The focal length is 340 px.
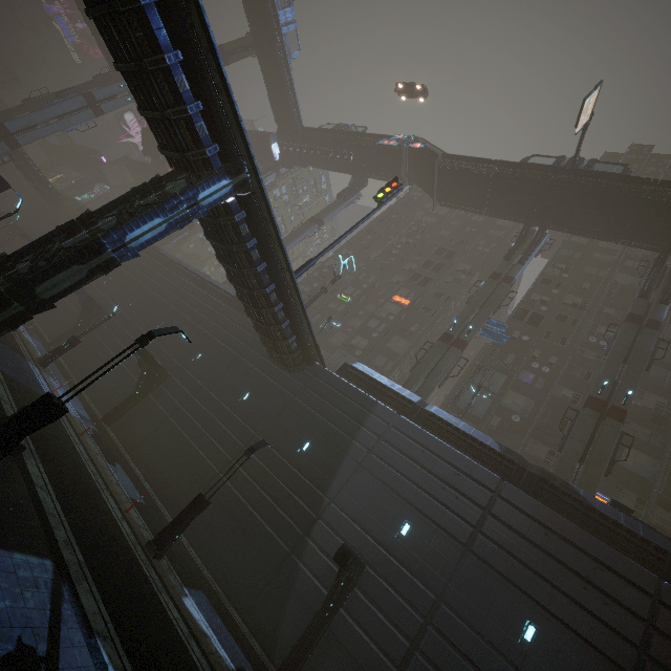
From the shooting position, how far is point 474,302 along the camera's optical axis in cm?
2975

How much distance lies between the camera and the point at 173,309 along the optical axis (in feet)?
97.2

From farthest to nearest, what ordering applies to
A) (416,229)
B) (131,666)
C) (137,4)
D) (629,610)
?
(416,229) → (629,610) → (137,4) → (131,666)

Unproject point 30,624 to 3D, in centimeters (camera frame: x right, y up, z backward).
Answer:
(-558, -529, -614)

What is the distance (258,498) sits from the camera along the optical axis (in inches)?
690

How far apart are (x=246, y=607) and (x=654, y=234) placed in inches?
1517

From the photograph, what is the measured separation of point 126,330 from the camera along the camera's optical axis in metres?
29.0

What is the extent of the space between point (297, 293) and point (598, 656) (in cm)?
1894

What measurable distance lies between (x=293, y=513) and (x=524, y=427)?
21765 mm

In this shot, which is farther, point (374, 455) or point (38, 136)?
point (38, 136)

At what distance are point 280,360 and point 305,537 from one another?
33.5ft

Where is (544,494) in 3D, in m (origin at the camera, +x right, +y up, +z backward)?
(9.87, -7.49, -15.83)

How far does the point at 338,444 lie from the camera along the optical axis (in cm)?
1872

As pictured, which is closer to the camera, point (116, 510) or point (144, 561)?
point (144, 561)

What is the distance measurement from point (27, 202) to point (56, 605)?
7347 centimetres

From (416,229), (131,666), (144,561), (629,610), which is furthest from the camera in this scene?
(416,229)

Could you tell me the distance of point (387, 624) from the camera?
13398 millimetres

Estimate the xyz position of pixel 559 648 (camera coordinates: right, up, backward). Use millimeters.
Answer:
(8183, -11442, -12266)

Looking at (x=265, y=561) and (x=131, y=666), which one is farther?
(x=265, y=561)

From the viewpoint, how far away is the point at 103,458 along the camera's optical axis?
16516 mm

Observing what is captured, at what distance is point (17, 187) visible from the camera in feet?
210

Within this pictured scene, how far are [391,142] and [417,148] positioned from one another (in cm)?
322

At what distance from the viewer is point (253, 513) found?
56.1ft
